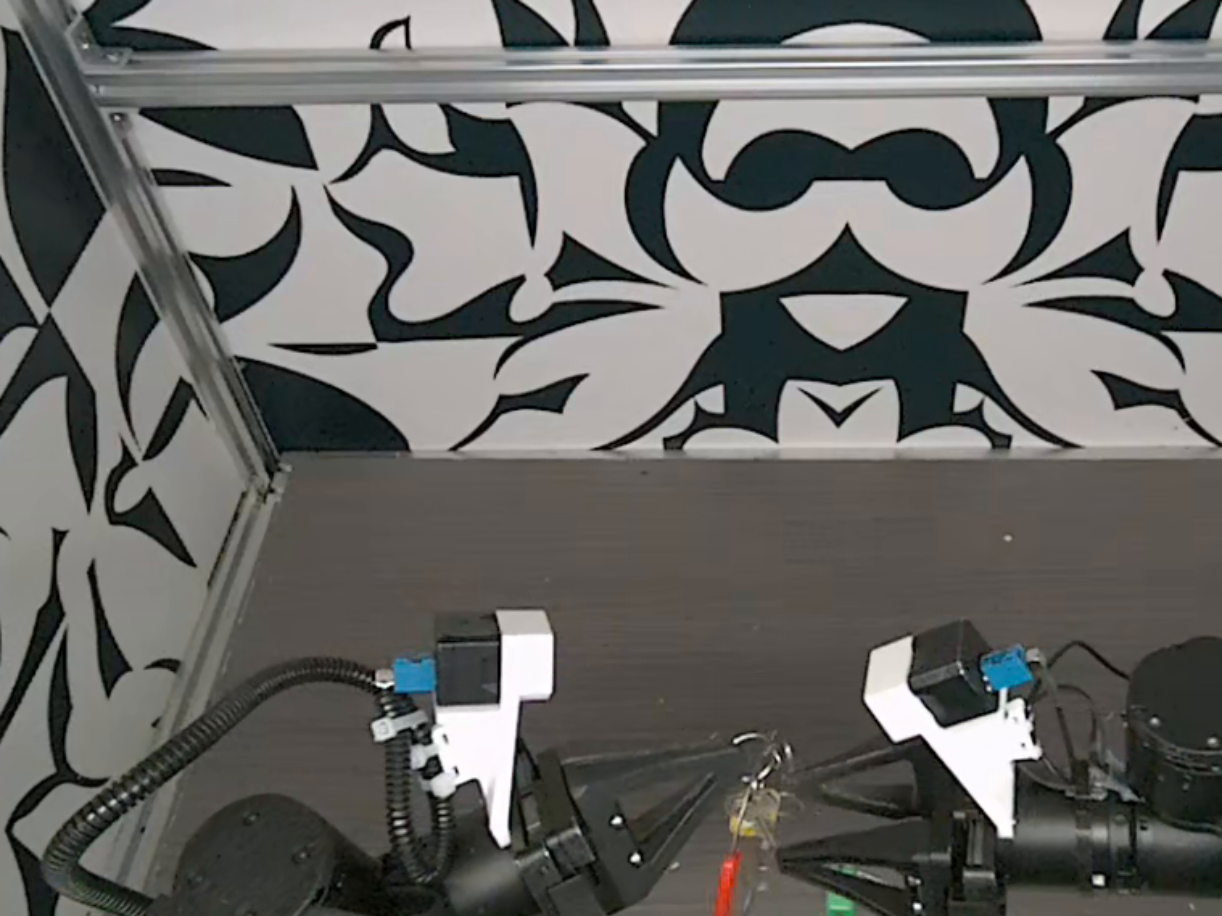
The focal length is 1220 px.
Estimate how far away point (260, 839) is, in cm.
44.4
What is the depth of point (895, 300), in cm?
114.6
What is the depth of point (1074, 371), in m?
1.21
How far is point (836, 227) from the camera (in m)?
1.09
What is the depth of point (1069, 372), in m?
1.22
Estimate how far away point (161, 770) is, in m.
0.39
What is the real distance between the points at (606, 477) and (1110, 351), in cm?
51.6
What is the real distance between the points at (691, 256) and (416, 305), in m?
0.26
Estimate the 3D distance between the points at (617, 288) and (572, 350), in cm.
8.1
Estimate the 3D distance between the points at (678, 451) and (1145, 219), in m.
0.51
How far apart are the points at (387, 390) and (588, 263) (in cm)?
26.2
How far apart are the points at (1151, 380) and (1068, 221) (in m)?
0.21
